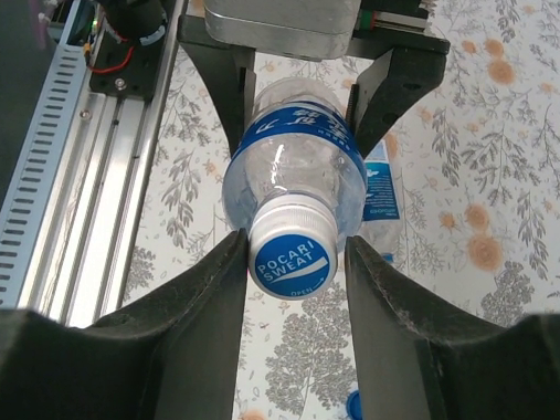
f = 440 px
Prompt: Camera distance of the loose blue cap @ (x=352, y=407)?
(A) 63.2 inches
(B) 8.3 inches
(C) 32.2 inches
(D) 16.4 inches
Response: D

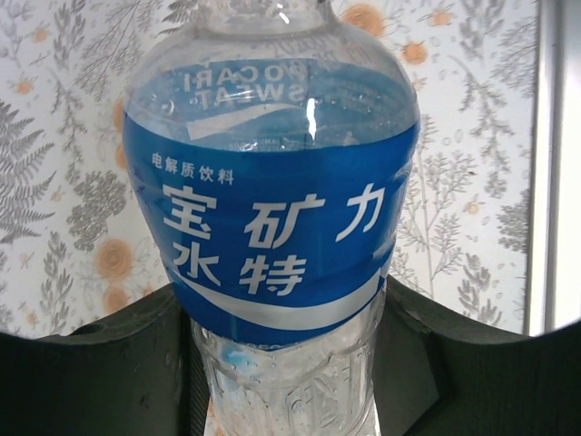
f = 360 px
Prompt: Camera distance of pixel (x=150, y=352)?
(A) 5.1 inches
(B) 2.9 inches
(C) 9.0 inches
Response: B

